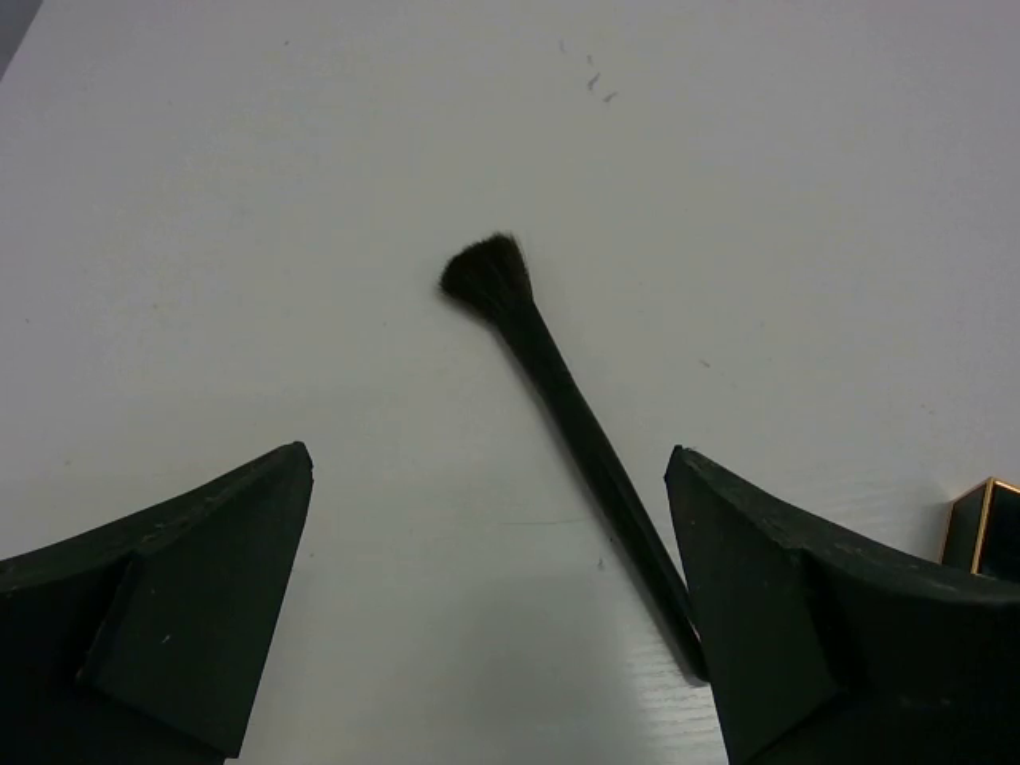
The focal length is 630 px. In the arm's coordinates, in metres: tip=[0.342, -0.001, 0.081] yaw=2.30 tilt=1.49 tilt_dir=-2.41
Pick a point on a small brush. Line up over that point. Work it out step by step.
Small brush: pixel (486, 279)
Spot straight below the gripper: (506, 568)
Offset right in the image ≈ -0.008 m
Offset up in the image ≈ 0.117 m
Image right, in the arm's axes = (cos(yaw), sin(yaw)) = (cos(2.30), sin(2.30)) = (-0.666, 0.746)
Image up, in the arm's axes = (-sin(yaw), cos(yaw)) = (-0.746, -0.666)
Move = offset right · image right + offset up · image up = -0.008 · (-0.666, 0.746) + 0.117 · (-0.746, -0.666) = (-0.082, -0.084) m
Goal = tip + move = (0.342, -0.001) + (-0.082, -0.084) = (0.260, -0.085) m
Distance to move = √((-0.082)² + (-0.084)²) = 0.117 m
Lined up already (within 0.02 m)? 0.117 ≥ 0.02, so no
